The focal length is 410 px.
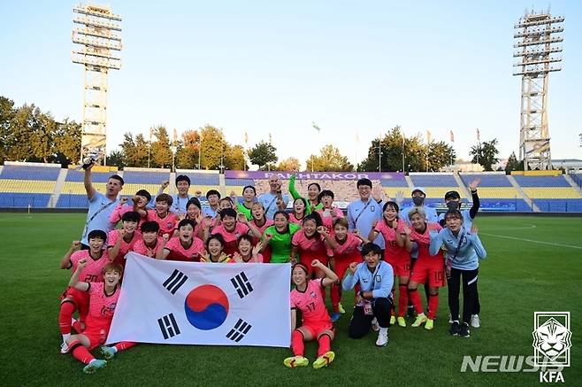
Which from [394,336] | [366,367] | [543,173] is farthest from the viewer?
[543,173]

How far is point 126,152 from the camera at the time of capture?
59.2 m

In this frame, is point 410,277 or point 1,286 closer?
point 410,277

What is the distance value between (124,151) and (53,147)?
30.7 feet

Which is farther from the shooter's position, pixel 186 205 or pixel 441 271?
pixel 186 205

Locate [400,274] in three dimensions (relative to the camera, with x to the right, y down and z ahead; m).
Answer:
(1.60, 1.18, 5.96)

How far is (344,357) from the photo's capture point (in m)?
4.49

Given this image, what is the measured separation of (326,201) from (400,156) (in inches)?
2183

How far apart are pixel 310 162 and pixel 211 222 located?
6125 centimetres

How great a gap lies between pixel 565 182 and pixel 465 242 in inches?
1951

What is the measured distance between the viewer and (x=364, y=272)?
5.24m

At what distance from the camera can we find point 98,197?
19.4ft

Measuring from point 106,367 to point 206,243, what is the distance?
2056 millimetres

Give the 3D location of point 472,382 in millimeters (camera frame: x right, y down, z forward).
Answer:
(1741, 1805, 3902)

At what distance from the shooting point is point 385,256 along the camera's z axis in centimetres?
611

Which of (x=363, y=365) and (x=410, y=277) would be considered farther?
(x=410, y=277)

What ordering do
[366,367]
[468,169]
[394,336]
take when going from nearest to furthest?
[366,367] < [394,336] < [468,169]

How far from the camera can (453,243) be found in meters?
5.39

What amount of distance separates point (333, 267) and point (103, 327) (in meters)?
3.14

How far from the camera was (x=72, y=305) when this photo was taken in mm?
4676

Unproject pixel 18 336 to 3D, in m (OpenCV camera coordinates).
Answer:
(-3.31, 1.74, 4.95)

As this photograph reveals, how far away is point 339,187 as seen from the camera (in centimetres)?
4688

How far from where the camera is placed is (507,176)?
48.1m
